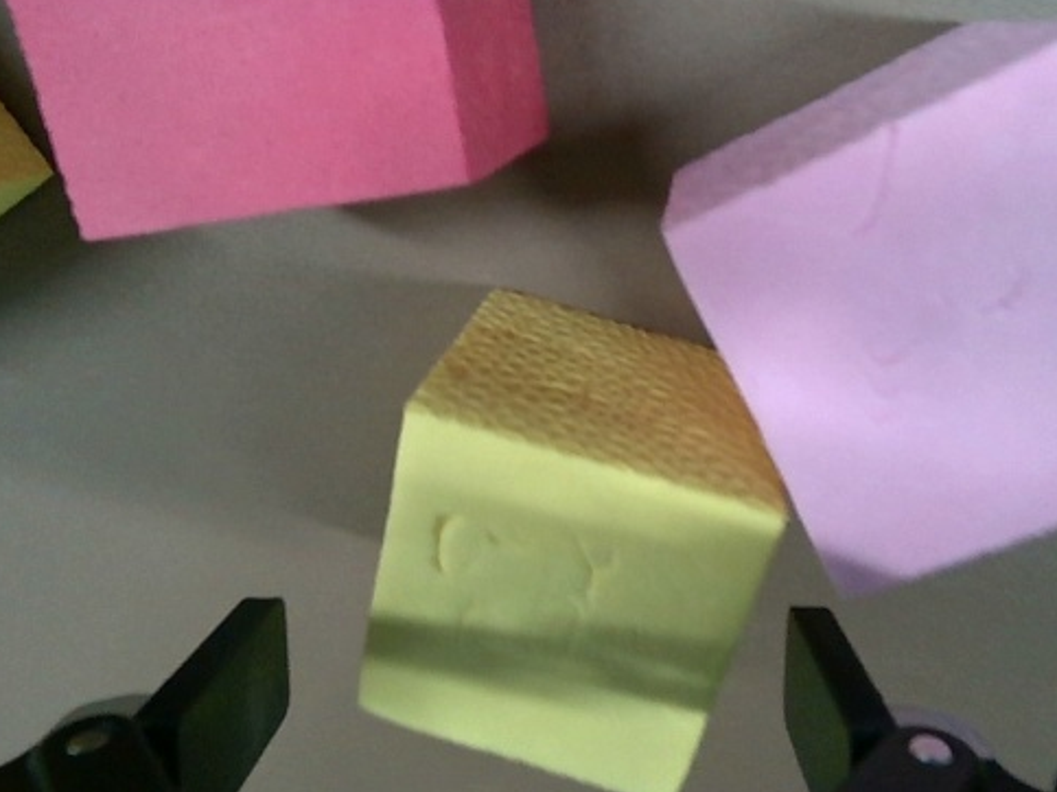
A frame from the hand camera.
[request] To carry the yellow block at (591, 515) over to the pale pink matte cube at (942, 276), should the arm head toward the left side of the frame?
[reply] no
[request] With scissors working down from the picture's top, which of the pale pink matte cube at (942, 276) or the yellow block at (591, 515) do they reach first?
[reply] the pale pink matte cube
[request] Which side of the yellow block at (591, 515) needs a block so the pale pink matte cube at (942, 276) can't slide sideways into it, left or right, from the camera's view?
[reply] right
